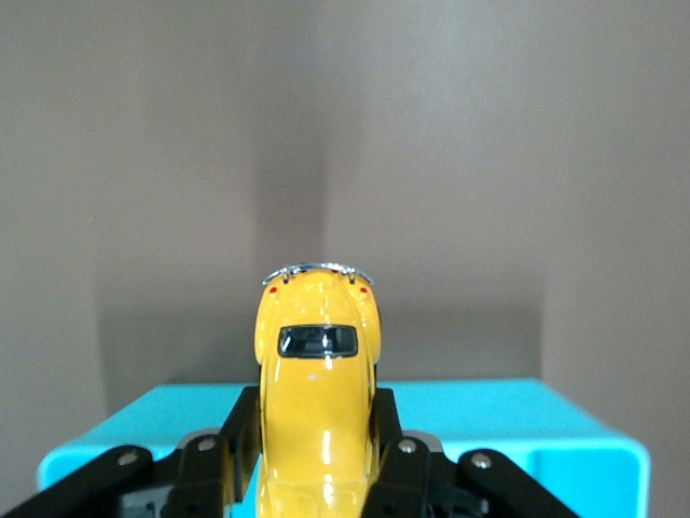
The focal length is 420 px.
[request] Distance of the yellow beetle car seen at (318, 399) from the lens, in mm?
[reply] The camera is 134 mm from the yellow beetle car seen at (318, 399).
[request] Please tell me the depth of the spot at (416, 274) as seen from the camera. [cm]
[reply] It's 28.7 cm away.
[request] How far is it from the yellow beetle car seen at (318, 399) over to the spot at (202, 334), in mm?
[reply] Just about 185 mm.
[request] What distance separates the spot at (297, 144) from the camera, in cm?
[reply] Looks like 27.4 cm.
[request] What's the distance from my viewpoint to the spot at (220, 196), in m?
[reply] I'd estimate 0.280 m.
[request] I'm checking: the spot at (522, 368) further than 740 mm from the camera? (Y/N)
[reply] N
